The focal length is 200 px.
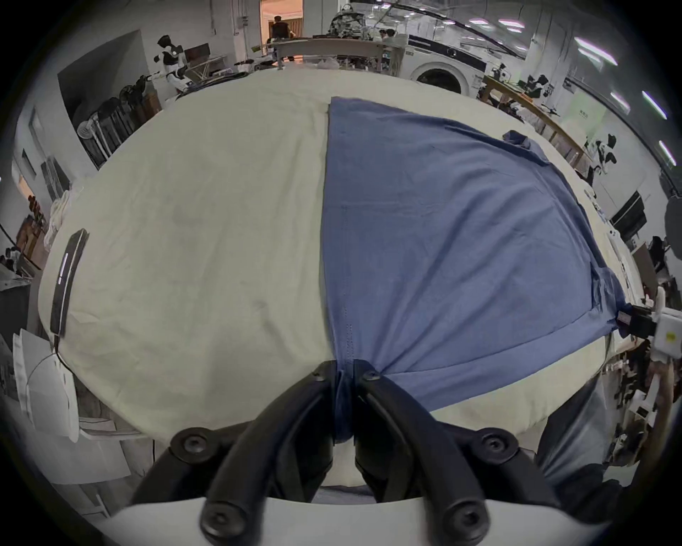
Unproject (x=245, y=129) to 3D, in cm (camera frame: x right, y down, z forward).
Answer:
(-14.8, -22.4, 24.0)

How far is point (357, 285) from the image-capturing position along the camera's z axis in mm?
173

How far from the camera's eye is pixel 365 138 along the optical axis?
23.7cm

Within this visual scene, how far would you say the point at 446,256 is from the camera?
7.45 inches

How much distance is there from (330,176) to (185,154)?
242 millimetres

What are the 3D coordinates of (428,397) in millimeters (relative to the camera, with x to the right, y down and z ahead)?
(81, 115, 154)

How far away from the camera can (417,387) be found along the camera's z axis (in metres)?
0.16

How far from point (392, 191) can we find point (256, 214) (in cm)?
14.2

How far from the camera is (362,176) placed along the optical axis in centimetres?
20.5

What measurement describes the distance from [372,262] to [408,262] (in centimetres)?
3.5

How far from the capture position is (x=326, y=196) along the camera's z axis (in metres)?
0.19

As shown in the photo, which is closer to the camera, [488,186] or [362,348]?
[362,348]

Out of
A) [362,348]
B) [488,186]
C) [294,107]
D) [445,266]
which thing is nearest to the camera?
[362,348]

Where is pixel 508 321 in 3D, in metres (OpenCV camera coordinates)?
(0.192, 0.055, 0.177)

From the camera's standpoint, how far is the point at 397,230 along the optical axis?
0.19 m

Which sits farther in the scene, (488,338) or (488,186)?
(488,186)

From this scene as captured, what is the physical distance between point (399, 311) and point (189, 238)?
0.692ft

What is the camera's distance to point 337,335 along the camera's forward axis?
16.0 centimetres

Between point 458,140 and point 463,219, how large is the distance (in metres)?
0.20

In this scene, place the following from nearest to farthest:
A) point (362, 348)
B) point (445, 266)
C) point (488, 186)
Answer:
1. point (362, 348)
2. point (445, 266)
3. point (488, 186)

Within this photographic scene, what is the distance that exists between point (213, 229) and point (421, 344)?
0.726 ft

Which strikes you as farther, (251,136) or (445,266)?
(251,136)

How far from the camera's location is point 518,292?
18.6 centimetres
